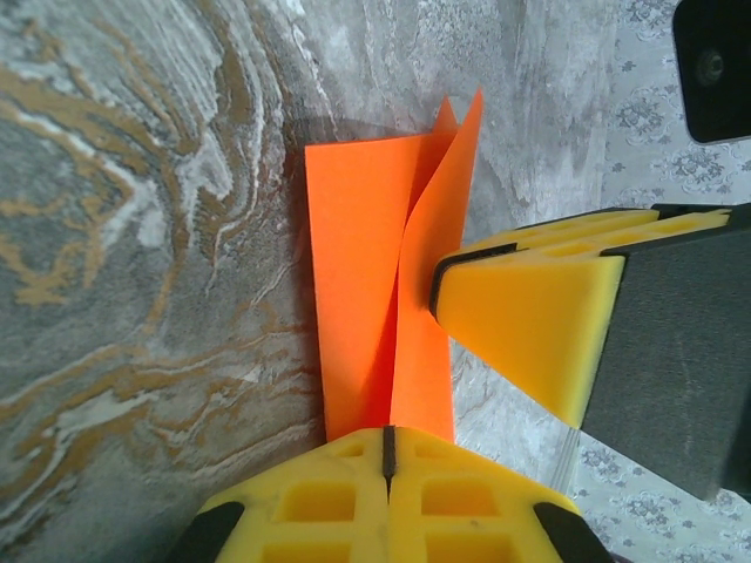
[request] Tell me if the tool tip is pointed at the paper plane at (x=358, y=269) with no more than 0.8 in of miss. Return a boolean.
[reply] false
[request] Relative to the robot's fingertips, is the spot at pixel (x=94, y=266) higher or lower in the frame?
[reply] In the frame, the spot at pixel (x=94, y=266) appears higher than the robot's fingertips.
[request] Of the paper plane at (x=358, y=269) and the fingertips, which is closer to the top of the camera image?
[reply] The paper plane at (x=358, y=269) is closer to the top edge than the fingertips.
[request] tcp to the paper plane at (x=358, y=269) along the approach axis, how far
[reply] About 0.013 m, forward only.
